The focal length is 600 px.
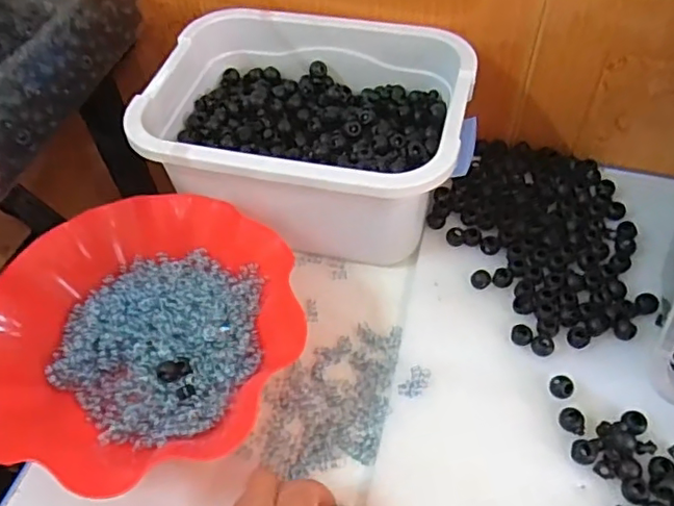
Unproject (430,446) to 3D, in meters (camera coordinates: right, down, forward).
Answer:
(0.063, 0.130, 0.406)

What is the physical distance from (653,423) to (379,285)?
21.7 cm

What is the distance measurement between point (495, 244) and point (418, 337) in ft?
0.352

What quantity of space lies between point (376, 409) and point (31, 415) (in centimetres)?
23.5

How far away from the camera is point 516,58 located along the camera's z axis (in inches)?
20.43

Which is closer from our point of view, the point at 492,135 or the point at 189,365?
the point at 189,365

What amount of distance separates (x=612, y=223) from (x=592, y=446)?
0.198 meters

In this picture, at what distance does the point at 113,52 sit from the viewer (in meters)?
0.531

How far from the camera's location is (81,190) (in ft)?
3.388

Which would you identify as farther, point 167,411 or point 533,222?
point 533,222

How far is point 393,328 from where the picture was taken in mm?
464

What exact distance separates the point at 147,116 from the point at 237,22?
0.145m

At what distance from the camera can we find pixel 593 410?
412 mm

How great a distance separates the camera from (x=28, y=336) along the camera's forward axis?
0.449 metres

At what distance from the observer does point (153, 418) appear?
16.42 inches

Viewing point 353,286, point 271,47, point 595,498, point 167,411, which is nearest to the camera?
point 595,498

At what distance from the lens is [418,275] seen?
492mm

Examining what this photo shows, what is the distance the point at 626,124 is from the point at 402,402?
0.324m

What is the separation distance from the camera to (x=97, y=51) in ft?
1.667

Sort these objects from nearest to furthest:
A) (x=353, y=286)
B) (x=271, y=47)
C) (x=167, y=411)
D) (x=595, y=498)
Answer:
(x=595, y=498) → (x=167, y=411) → (x=353, y=286) → (x=271, y=47)

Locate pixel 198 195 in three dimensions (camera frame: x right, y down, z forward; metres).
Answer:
(-0.110, -0.045, 0.470)

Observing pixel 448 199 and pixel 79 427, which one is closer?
pixel 79 427

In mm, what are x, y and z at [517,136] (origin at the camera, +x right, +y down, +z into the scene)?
(172, -110, 578)
